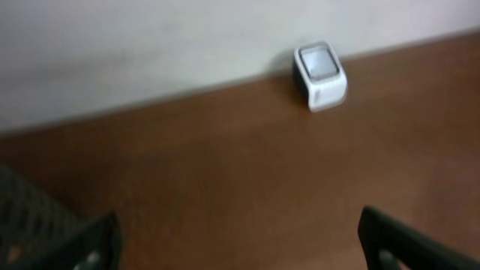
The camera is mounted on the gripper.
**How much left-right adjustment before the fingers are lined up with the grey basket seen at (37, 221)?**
Left: 9.7 inches.

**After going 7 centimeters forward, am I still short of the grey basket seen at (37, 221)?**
Yep.

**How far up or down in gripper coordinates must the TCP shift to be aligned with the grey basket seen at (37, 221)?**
Down: 5.9 inches.

